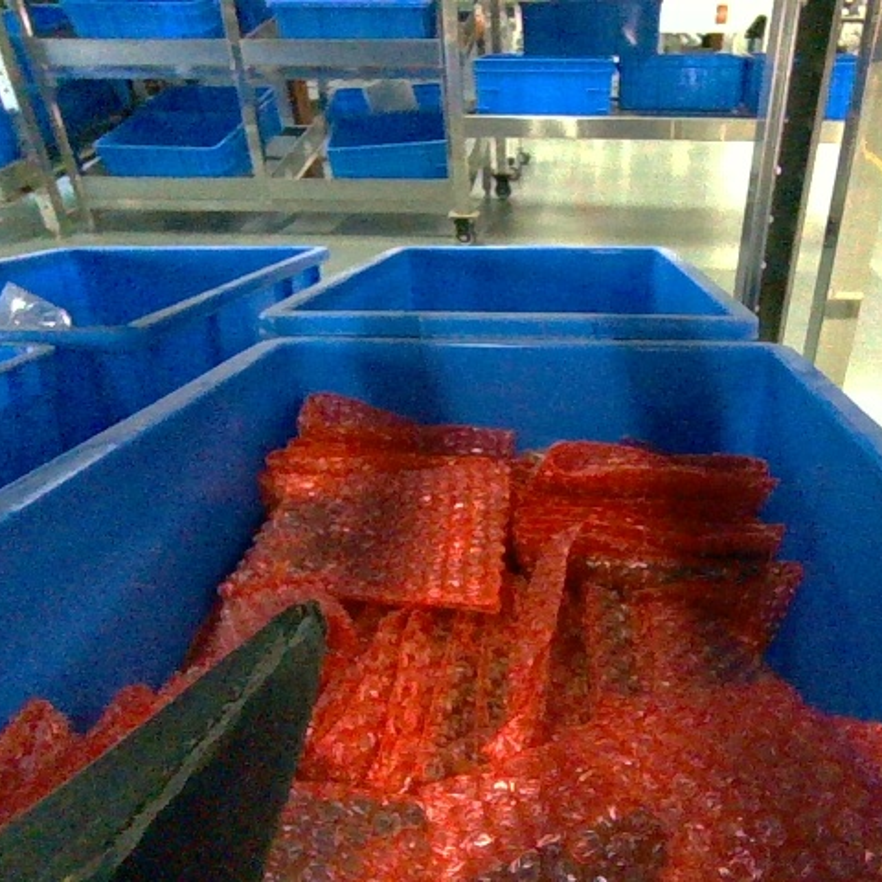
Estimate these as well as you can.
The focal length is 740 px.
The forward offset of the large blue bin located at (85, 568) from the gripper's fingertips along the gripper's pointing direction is 14.6 centimetres.
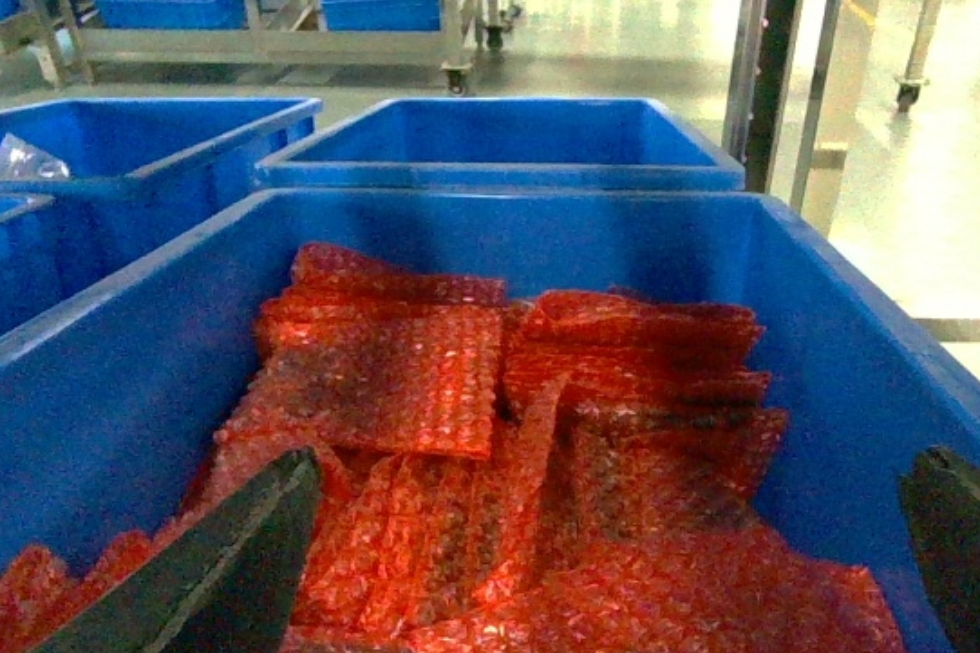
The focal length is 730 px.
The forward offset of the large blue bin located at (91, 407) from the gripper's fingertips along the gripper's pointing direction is 15.1 centimetres.
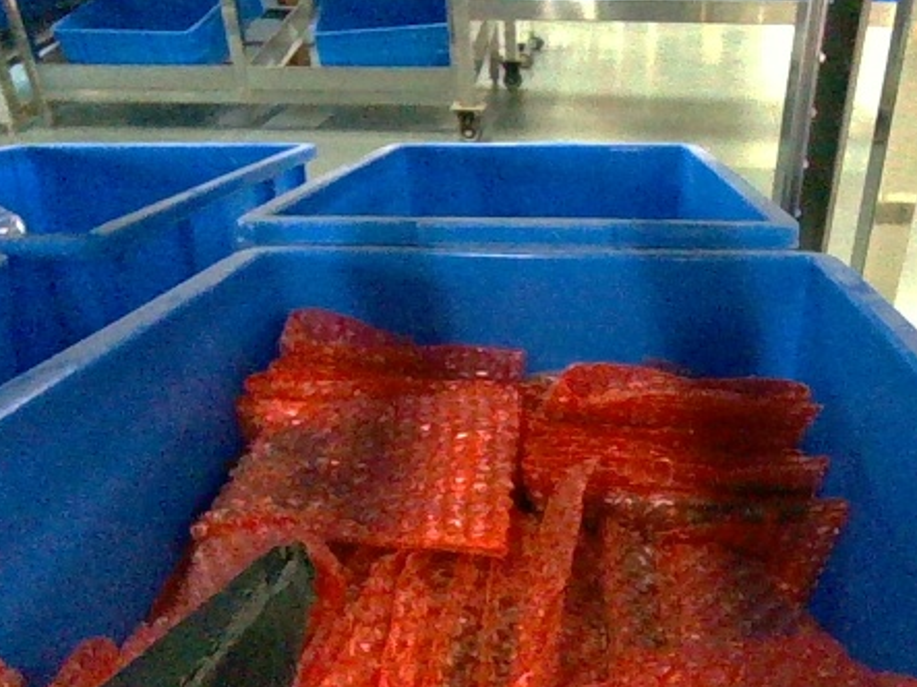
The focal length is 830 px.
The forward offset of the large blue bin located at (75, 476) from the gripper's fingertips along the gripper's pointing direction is 16.7 centimetres.
